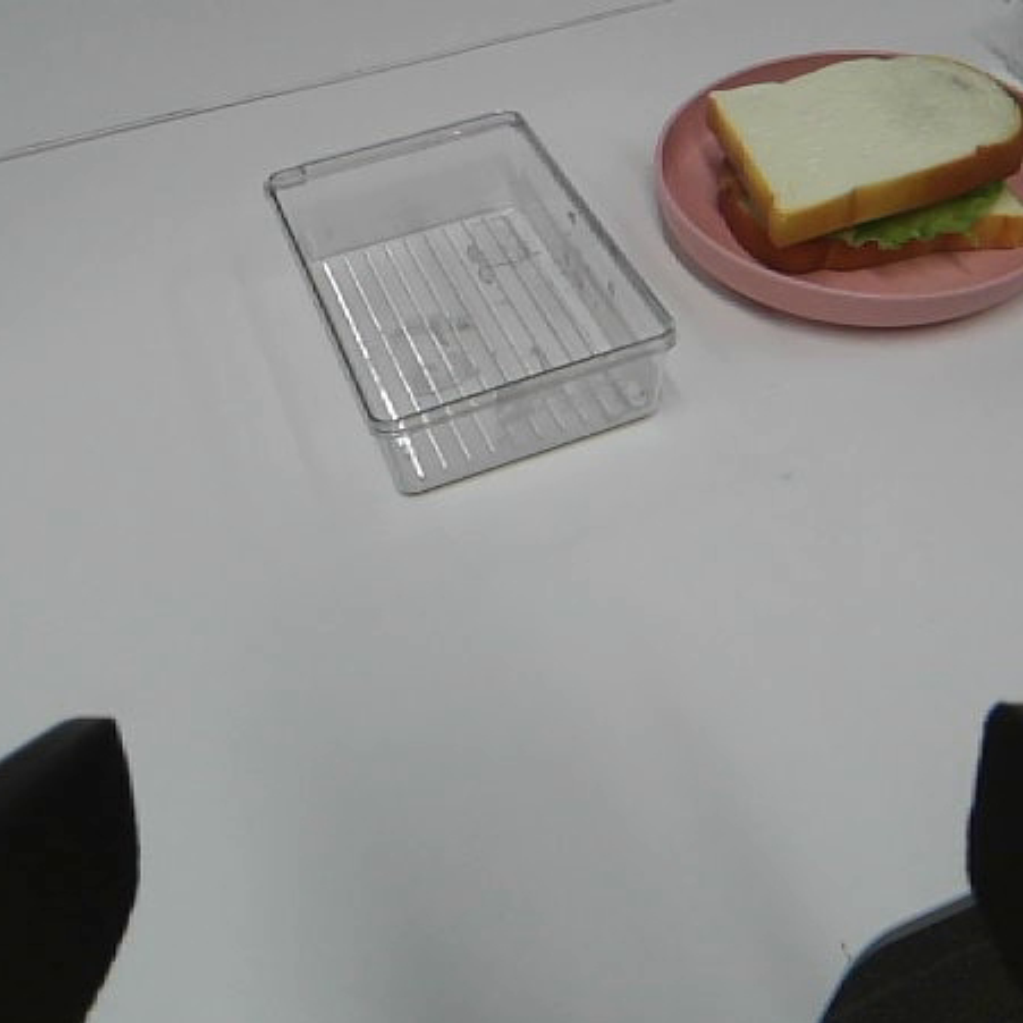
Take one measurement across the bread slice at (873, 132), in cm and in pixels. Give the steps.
Actual span ≈ 13.9 cm
Opposite edges: (738, 172), (1006, 93)
Span in the image = √((1006 − 738)² + (172 − 93)²) = 279 px
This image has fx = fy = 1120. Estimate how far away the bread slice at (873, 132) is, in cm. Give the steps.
Depth = focal length × actual span ÷ span in the image = 1120 × 13.9 ÷ 279 = 55.8 cm
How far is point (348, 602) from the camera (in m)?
0.436
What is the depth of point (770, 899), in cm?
35.4
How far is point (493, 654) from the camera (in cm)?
41.7
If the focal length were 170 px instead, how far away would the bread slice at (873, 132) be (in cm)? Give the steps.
Depth = focal length × actual span ÷ span in the image = 170 × 13.9 ÷ 279 = 8.5 cm
